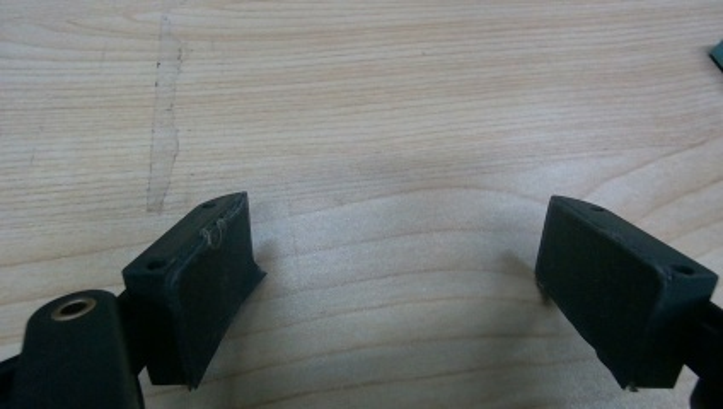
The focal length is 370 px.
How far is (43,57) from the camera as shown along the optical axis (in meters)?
0.141

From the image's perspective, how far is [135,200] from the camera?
0.370ft

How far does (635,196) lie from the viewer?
11.3cm

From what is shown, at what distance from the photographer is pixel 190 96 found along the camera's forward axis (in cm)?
13.2

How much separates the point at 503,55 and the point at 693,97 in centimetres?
6.7

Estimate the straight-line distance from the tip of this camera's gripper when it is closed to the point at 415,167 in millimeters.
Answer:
21

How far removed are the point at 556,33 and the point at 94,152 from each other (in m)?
0.175

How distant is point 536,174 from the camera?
117mm

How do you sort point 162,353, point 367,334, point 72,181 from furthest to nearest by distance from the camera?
point 72,181 > point 367,334 > point 162,353

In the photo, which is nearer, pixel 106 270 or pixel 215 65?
pixel 106 270

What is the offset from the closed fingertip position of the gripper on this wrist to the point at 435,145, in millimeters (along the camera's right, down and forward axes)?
(15, -27, 8)

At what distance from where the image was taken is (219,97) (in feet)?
0.430

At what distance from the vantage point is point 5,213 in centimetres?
11.1

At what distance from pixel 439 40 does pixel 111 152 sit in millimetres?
124

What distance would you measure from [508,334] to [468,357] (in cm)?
1.2

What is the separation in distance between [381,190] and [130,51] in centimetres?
11.3

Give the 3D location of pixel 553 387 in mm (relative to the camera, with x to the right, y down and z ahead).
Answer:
(47, 45, 90)

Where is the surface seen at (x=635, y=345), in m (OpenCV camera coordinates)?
(0.048, 0.024, 0.064)

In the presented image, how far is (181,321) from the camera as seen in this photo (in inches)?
2.49

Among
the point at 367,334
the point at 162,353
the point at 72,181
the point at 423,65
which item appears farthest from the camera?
the point at 423,65

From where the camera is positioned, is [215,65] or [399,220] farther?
[215,65]

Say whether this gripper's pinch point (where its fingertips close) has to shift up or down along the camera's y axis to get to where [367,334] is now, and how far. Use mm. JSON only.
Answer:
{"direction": "down", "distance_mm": 26}

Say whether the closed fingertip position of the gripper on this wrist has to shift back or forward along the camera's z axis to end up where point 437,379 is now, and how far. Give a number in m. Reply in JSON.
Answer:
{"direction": "back", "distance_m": 0.023}

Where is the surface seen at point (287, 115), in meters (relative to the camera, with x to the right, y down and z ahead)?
(-0.026, -0.031, 0.128)

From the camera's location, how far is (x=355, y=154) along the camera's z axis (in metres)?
0.120

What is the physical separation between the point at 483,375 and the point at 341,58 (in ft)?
0.379
